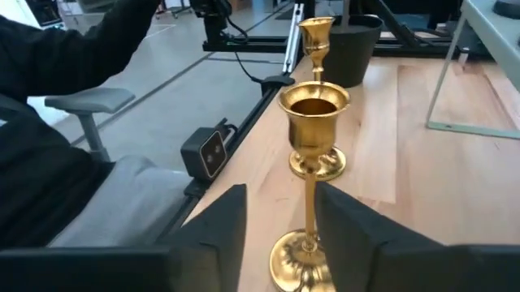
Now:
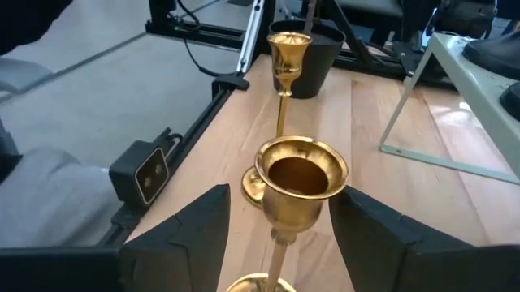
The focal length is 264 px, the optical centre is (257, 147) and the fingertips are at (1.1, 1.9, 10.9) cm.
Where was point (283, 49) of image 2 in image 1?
[311, 30]
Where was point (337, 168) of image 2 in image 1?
[342, 97]
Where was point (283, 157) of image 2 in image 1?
[302, 99]
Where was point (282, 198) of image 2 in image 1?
[302, 120]
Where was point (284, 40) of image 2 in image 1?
[311, 23]
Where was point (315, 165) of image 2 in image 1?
[326, 101]
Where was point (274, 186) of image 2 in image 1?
[295, 113]
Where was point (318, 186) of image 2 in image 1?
[330, 111]
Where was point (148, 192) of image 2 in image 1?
[211, 168]
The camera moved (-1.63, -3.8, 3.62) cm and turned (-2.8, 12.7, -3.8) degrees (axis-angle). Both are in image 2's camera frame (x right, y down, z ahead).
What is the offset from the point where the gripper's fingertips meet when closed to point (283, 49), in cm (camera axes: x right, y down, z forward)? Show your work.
In image 1: (311, 30)
Lens distortion: small
Corrected for the turn = (311, 30) rotated by (2.8, -12.7, 3.8) degrees = (260, 19)
Shift in y = 19 - 49 = -30 px
Pixels from centre = 19 - 147 = -128 px
Depth = (focal length * move down - pixels from centre * move ahead) / shift = (264 * (-3.8) - (-128) * 3.62) / (-30) = (-1003.2 - (-463.36)) / (-30) = -539.84 / (-30) = 18.0 cm
Right of the camera = (x - centre x) * depth / focal length = (283 - 257) * 18.0 / 264 = 1.8 cm
Down from the camera = (y - centre y) * depth / focal length = (49 - 147) * 18.0 / 264 = -6.7 cm
Offset = (right, down, depth) - fingertips = (1.8, -6.7, 18.0) - (1.1, 1.9, 10.9) = (0.7, -8.6, 7.1) cm
Would closing now pinch that exact spot? no
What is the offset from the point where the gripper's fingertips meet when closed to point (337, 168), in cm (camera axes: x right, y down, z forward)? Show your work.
In image 1: (342, 97)
Lens distortion: small
Corrected for the turn = (342, 97) rotated by (2.8, -12.7, 3.8) degrees = (285, 90)
Shift in y = 90 - 168 = -78 px
Pixels from centre = 90 - 147 = -57 px
Depth = (focal length * move down - pixels from centre * move ahead) / shift = (264 * (-3.8) - (-57) * 3.62) / (-78) = (-1003.2 - (-206.34)) / (-78) = -796.86 / (-78) = 10.2 cm
Right of the camera = (x - centre x) * depth / focal length = (337 - 257) * 10.2 / 264 = 3.1 cm
Down from the camera = (y - centre y) * depth / focal length = (168 - 147) * 10.2 / 264 = 0.8 cm
Offset = (right, down, depth) - fingertips = (3.1, 0.8, 10.2) - (1.1, 1.9, 10.9) = (2.0, -1.1, -0.7) cm
Would closing now pinch that exact spot? maybe
